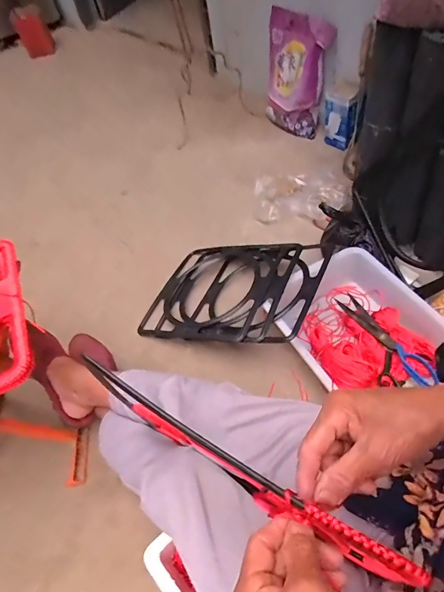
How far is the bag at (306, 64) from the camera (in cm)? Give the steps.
Edge pixels: (307, 14), (282, 129)
Physical size ≈ 43.2 cm
Size in pixels = sqrt((307 - 282)^2 + (129 - 14)^2) = 118 px
Focal length ≈ 380 px
Depth = focal length * physical size / size in pixels = 380 * 43.2 / 118 = 139.1 cm
